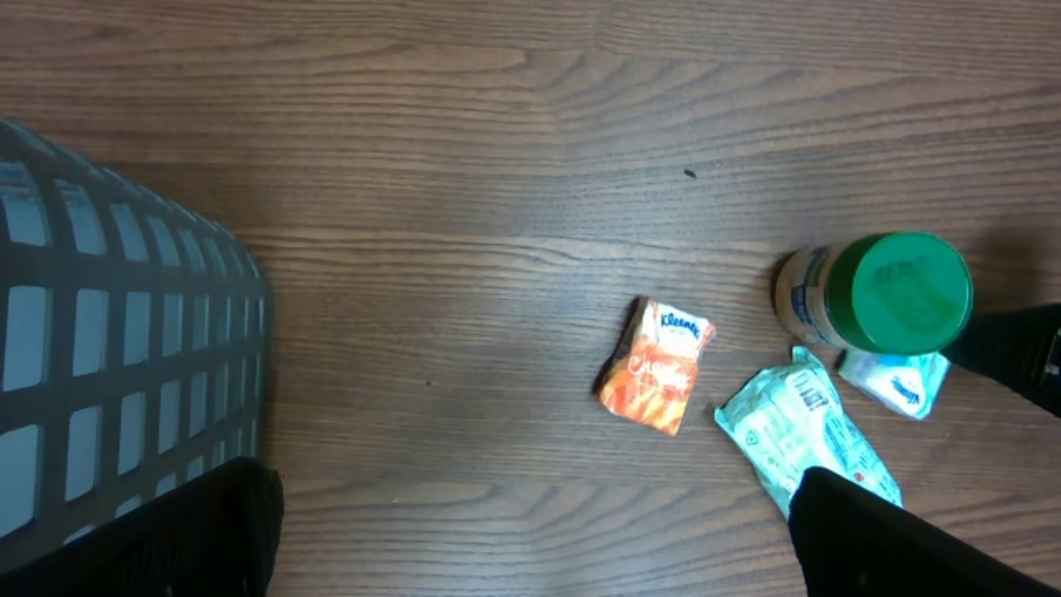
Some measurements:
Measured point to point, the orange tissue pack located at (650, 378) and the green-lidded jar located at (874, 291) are 0.128m apart.
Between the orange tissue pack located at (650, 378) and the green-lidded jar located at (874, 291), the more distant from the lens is the orange tissue pack.
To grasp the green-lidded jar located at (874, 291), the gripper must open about 0.061m.
